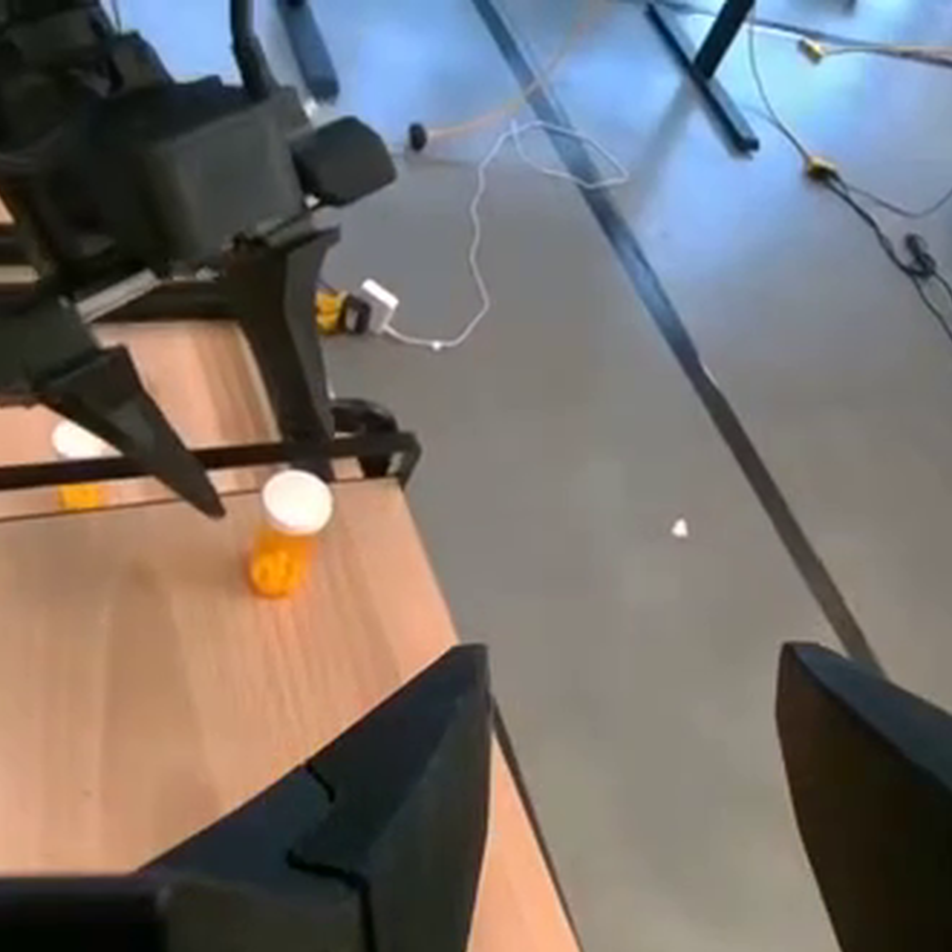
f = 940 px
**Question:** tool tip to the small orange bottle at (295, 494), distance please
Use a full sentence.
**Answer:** The small orange bottle at (295, 494) is located 0.276 meters from the end effector's fingertips.

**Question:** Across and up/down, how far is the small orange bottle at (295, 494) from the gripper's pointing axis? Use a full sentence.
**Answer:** The sideways and vertical offset from the gripper's axis to the small orange bottle at (295, 494) is 0.113 meters to the left and 0.062 meters down.

